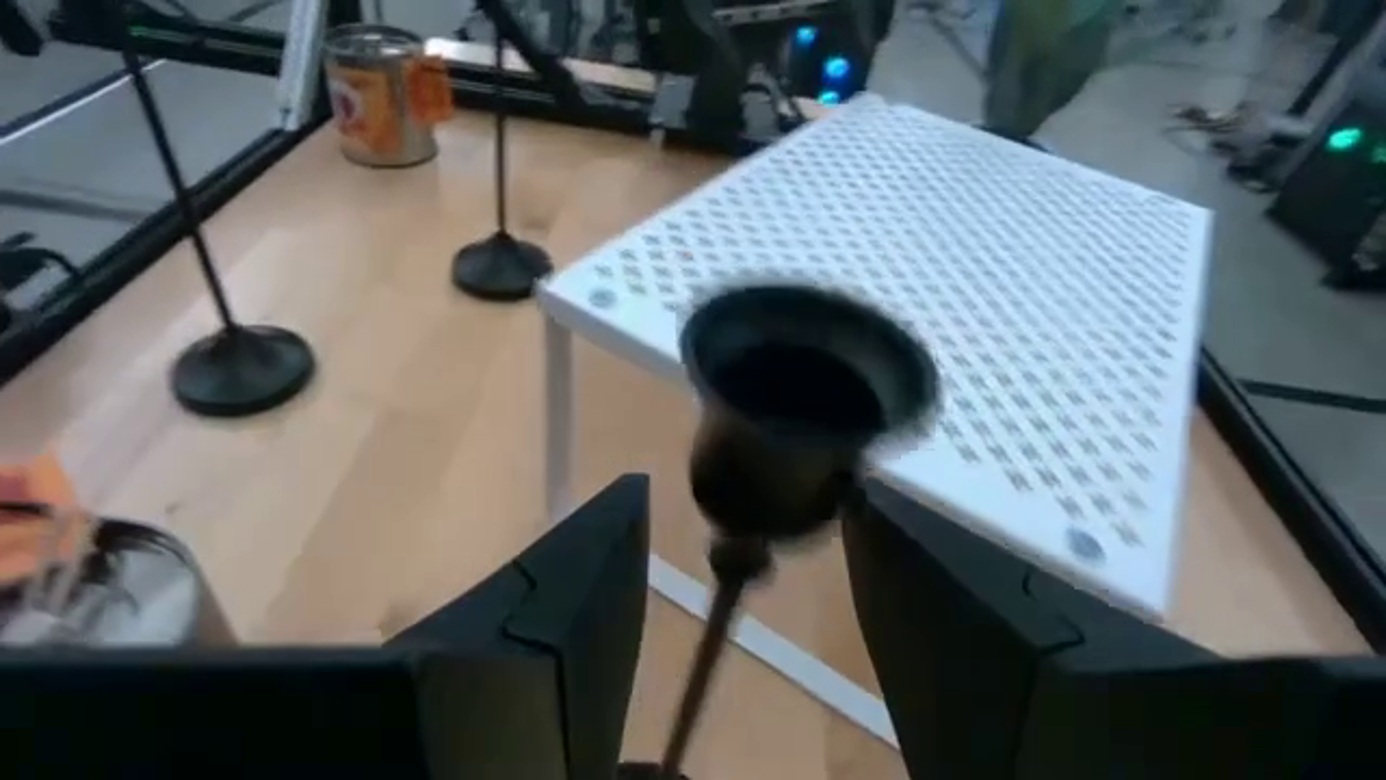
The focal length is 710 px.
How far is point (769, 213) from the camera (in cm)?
31.7
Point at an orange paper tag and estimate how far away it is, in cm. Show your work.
Position in the image: (425, 72)
Endpoints: (428, 57), (428, 122)
Span in the image = 122 - 57 = 65 px
Physical span ~ 4.8 cm
Depth = focal length * physical span / span in the image = 710 * 4.8 / 65 = 52.4 cm
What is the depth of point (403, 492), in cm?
34.0
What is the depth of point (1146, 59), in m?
4.397
